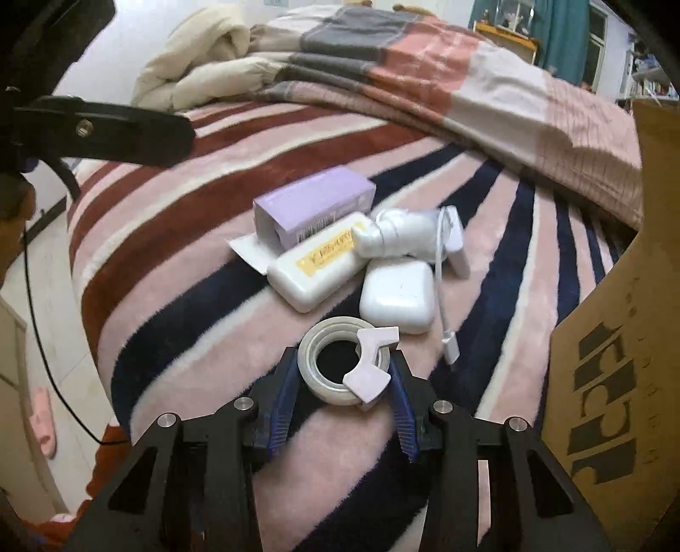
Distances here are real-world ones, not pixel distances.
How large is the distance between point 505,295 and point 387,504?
0.157 m

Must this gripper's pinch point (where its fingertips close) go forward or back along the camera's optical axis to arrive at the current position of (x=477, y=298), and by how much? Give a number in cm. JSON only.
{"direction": "forward", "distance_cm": 3.1}

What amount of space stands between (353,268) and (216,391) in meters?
0.102

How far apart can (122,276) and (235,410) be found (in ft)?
0.493

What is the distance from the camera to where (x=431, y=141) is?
1.170ft

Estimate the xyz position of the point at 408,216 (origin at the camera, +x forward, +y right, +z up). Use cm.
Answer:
(15.3, 4.3, 4.5)

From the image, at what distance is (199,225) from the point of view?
17.6cm

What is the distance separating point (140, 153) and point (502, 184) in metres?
0.394

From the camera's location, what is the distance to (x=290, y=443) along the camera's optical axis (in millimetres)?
100

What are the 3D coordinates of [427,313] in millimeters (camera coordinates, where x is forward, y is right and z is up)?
(135, 47, -13)

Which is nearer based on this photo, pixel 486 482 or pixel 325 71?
pixel 486 482

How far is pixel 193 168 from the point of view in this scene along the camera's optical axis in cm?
23.4

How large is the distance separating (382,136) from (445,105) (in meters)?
0.140

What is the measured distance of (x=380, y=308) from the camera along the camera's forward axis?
137 mm

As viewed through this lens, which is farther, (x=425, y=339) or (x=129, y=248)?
(x=129, y=248)

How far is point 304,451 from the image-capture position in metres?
0.098

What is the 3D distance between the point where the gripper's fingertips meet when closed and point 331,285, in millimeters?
42

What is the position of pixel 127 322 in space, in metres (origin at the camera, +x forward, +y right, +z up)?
(0.123, -0.131, -0.020)

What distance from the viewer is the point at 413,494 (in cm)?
8.6

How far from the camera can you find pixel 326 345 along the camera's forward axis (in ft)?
0.432

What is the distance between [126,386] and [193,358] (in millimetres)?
48

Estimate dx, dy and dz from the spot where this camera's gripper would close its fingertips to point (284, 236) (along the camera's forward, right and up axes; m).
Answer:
(0.022, -0.034, 0.068)

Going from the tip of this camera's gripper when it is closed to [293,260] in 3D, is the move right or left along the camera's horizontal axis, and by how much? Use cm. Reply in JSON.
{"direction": "left", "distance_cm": 2.7}

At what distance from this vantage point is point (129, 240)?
0.165 m

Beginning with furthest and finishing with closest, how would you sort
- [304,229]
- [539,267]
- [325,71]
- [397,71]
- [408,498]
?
[325,71]
[397,71]
[539,267]
[304,229]
[408,498]

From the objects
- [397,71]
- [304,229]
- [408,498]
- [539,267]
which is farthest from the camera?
[397,71]
